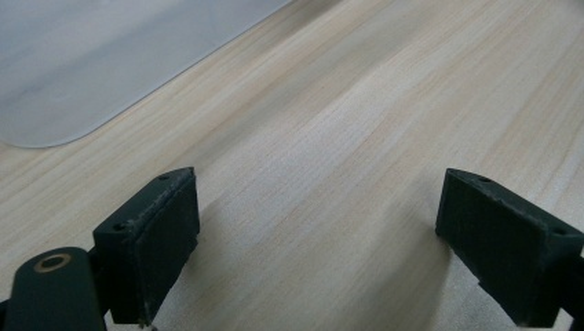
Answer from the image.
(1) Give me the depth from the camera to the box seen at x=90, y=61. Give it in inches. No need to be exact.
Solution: About 6 inches.
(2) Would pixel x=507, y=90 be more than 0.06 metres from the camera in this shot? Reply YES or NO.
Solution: YES.
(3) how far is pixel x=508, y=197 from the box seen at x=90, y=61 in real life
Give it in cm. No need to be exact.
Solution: About 18 centimetres.
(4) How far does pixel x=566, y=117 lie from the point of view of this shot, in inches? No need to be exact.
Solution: About 5 inches.
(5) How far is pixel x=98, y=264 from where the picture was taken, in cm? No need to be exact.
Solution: About 6 centimetres.
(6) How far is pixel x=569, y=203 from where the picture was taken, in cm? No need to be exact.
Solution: About 11 centimetres.
